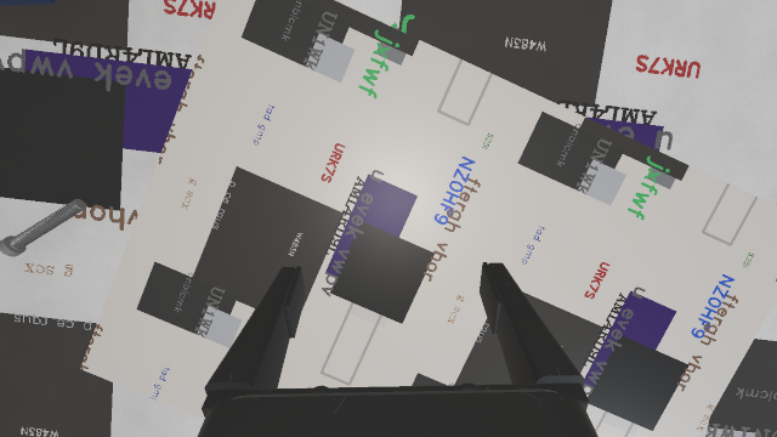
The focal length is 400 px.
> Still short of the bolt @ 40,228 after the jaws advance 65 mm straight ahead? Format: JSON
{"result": false}
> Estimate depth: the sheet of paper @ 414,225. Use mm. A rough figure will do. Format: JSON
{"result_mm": 191}
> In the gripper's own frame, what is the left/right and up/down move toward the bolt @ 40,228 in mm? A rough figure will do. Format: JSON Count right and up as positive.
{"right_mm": -160, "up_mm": 0}
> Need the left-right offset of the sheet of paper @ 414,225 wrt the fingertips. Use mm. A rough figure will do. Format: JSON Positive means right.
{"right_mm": 11}
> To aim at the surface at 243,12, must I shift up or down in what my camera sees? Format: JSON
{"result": "up"}
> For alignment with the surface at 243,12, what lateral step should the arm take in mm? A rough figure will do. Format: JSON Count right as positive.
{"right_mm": -66}
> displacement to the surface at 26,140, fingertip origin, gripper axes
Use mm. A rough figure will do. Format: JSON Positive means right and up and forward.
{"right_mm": -169, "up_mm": 35, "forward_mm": 60}
